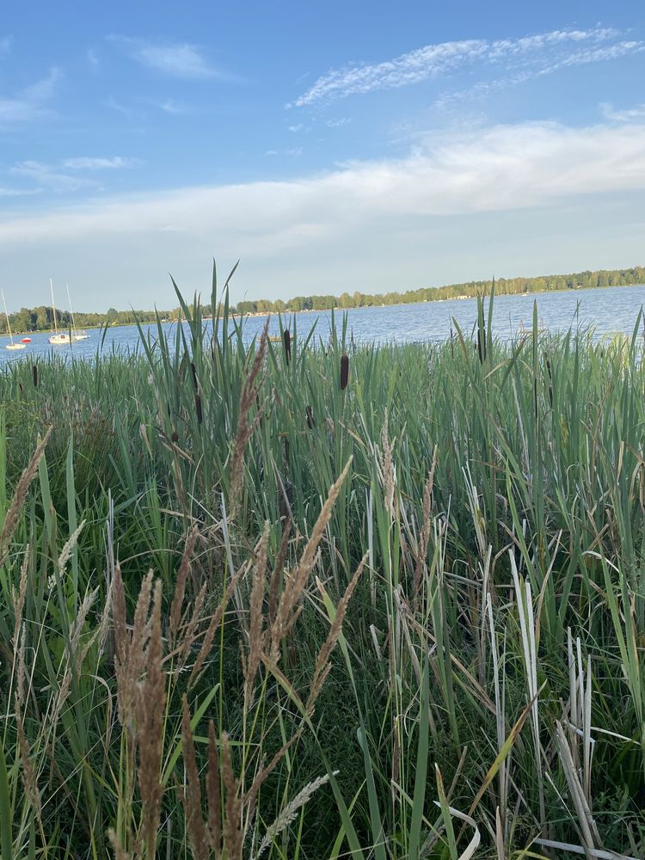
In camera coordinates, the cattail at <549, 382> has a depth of 3.76 metres.
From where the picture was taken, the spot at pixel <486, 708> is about 2.94 metres away.
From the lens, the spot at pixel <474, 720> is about 2.94 metres away.
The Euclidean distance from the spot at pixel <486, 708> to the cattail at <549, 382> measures 1.52 metres.
